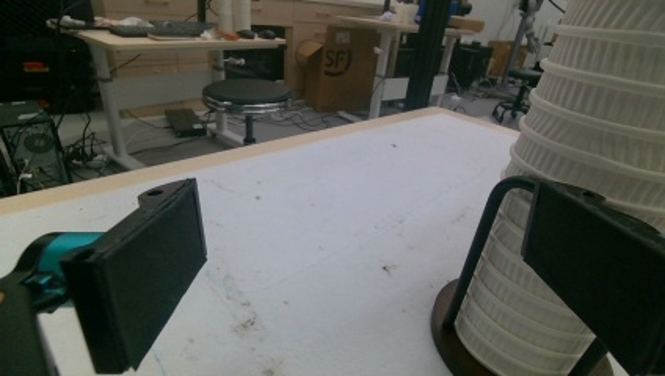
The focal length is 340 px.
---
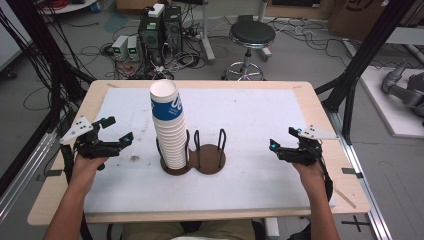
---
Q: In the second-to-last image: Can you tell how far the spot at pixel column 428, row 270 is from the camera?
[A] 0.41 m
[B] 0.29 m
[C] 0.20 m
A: [B]
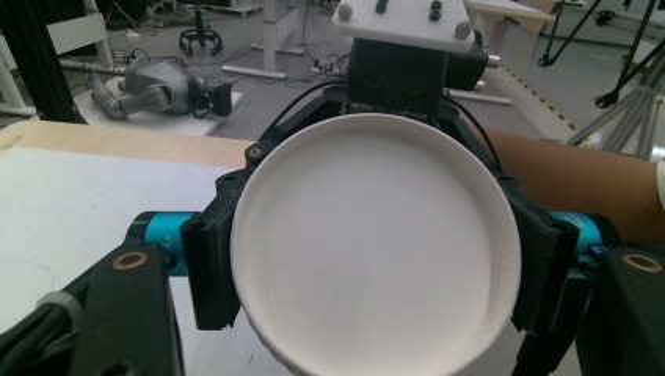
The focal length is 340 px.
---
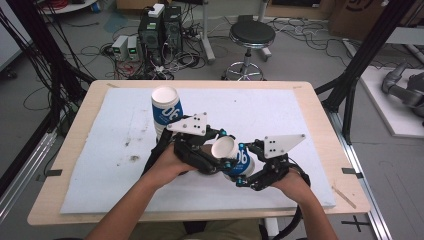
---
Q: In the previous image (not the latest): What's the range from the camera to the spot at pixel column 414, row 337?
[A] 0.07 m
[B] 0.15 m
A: [A]
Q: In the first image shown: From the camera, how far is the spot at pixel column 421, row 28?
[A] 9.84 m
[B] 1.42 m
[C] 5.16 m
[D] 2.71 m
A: [B]
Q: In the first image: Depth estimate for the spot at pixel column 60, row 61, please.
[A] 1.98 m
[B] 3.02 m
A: [A]
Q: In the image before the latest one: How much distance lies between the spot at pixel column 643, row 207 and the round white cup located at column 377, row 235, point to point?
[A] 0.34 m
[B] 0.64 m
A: [A]
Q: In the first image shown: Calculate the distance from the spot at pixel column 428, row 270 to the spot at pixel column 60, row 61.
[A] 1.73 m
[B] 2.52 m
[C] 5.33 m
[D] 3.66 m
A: [B]
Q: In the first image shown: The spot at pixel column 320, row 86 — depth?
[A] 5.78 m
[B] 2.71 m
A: [B]
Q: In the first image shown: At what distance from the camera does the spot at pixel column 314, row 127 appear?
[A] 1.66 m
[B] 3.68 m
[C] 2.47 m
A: [C]
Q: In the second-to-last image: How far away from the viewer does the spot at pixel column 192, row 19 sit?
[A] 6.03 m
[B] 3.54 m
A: [B]
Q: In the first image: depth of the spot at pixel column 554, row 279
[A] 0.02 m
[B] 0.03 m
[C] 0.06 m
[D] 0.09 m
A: [D]
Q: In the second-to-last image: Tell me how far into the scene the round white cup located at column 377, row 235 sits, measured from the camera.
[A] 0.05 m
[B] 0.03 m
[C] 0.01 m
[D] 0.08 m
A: [D]
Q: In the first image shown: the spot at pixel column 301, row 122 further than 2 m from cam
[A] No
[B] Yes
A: [B]
